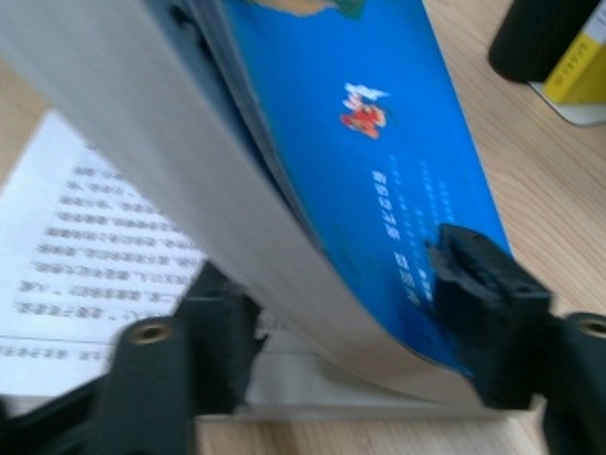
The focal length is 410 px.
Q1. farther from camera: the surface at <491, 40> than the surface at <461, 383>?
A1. Yes

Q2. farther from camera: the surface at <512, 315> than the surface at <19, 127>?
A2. No

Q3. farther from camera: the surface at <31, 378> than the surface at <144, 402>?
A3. Yes

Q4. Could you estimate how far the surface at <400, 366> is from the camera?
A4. 4.2 inches

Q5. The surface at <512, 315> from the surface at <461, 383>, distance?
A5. 1.4 inches

